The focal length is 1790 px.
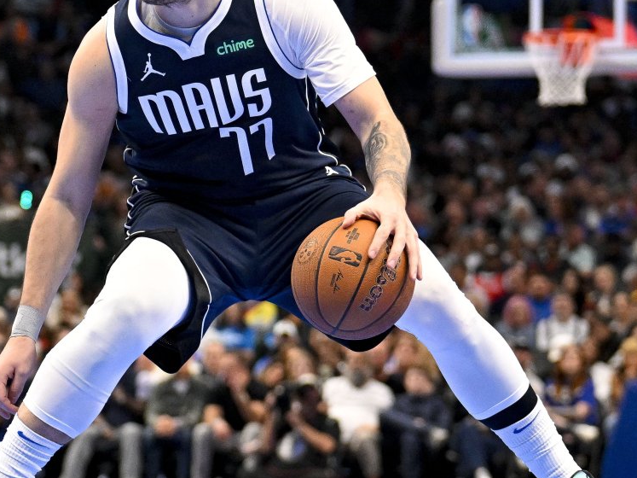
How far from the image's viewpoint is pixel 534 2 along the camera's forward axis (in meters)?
12.7

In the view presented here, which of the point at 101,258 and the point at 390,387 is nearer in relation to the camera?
the point at 390,387

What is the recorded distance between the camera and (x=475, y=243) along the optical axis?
1771 centimetres

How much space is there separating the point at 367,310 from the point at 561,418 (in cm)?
899

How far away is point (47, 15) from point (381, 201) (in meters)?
23.4

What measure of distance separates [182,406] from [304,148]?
29.8 ft

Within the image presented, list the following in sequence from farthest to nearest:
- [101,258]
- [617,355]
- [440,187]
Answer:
[440,187], [101,258], [617,355]

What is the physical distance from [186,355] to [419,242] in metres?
0.81

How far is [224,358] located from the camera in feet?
47.7

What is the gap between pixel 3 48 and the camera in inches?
1017

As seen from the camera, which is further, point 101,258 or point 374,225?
point 101,258

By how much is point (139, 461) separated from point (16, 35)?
13245mm

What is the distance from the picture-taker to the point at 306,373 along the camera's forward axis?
1416 cm

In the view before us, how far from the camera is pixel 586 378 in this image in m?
13.8

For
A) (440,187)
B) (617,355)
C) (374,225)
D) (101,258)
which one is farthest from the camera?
(440,187)

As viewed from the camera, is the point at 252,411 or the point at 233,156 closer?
the point at 233,156

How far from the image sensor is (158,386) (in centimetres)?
1446

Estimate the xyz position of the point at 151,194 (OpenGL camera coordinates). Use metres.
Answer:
(-0.52, 0.14, -5.56)

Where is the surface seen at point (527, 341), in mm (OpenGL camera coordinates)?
(1776, -866, -15205)

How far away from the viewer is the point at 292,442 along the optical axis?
13.8m

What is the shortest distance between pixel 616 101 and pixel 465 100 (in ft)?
7.50

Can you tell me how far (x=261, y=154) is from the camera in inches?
211

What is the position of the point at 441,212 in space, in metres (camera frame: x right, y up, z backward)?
(1.40, 0.30, -20.39)
